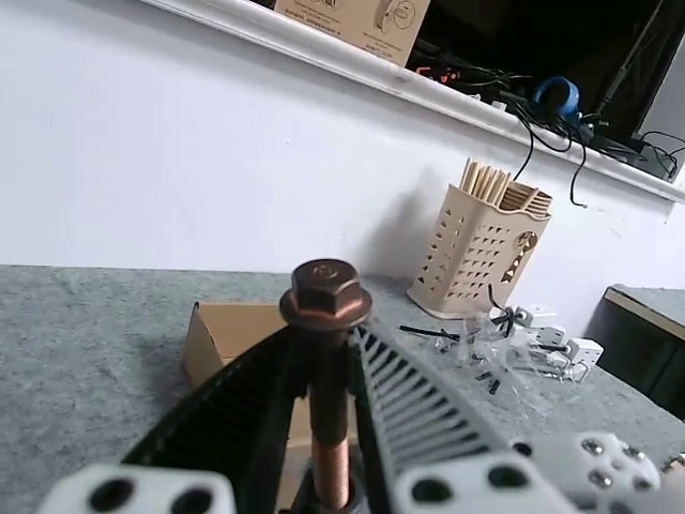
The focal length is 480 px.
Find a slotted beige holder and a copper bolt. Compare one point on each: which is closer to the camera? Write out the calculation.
Slotted beige holder: at (480, 250), depth ≈ 60.5 cm
Copper bolt: at (324, 302), depth ≈ 11.3 cm
Comparison: 11.3 < 60.5
Answer: copper bolt
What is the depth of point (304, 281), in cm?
11.4
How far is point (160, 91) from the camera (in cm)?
43.4
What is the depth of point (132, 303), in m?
0.426
